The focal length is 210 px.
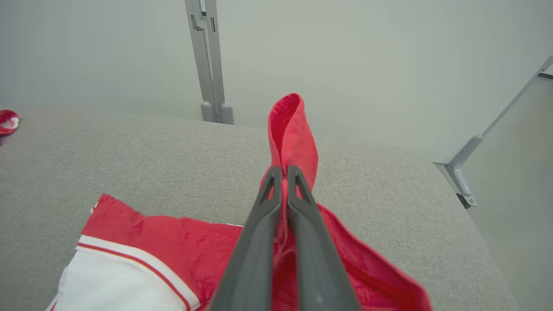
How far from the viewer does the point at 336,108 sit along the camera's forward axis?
2.412 feet

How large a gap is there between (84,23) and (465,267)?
104.8cm

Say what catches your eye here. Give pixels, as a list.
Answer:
- garment (292, 125)

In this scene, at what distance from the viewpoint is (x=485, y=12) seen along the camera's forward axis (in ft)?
1.652

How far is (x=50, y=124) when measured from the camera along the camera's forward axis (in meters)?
0.418

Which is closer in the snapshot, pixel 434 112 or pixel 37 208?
pixel 37 208

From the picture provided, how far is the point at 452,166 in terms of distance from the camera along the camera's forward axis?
85.2 centimetres

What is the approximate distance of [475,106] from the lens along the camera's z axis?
2.232 feet

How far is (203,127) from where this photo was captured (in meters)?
0.466

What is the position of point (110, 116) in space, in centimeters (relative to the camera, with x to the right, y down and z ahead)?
(-36.2, -8.4, 45.7)

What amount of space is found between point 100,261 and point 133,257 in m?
0.037

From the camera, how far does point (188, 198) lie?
12.35 inches

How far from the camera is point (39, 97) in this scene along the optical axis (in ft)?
2.628

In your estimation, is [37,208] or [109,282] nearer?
[109,282]

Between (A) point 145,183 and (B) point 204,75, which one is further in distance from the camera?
(B) point 204,75

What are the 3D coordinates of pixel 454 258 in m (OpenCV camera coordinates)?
(0.255, 0.148, 0.294)

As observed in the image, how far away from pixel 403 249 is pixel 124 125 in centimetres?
54.7

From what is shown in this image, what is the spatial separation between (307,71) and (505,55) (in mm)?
560
